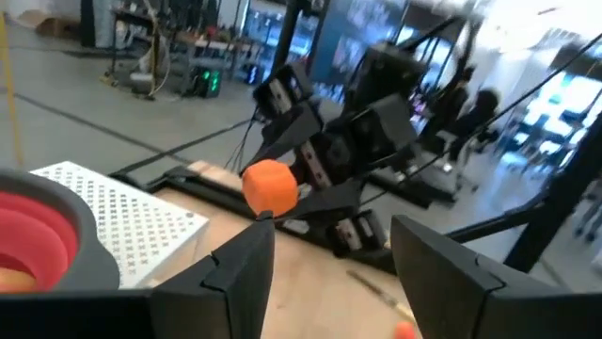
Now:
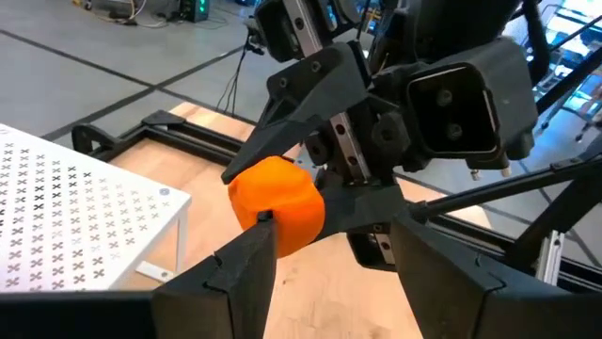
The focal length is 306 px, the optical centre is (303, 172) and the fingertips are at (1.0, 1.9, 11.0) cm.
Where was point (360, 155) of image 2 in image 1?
[323, 171]
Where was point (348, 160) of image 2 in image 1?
[316, 176]
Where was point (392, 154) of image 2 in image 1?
[341, 166]
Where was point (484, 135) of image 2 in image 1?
[389, 147]
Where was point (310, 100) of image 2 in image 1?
[287, 133]
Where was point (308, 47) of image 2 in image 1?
[284, 108]
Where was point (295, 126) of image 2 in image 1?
[278, 146]
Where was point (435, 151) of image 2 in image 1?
[369, 162]
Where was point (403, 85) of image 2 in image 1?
[344, 125]
